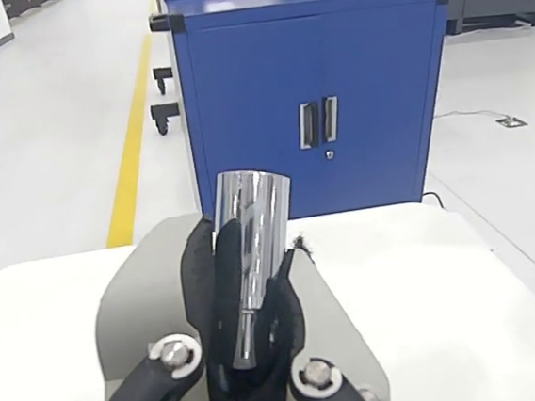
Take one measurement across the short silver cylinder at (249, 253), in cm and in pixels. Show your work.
Actual size ≈ 5.0 cm
Edge pixels: (243, 368), (254, 171)
Size in the image = √((254 - 243)² + (368 - 171)²) = 197 px
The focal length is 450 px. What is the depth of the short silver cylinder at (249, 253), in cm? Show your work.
Distance from the camera = focal length × actual size / size in the image = 450 × 5.0 / 197 = 11.4 cm
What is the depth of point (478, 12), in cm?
422.3
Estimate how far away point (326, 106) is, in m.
1.080
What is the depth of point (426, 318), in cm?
43.0
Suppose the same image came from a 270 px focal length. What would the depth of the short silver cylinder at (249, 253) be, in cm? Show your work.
Distance from the camera = focal length × actual size / size in the image = 270 × 5.0 / 197 = 6.9 cm
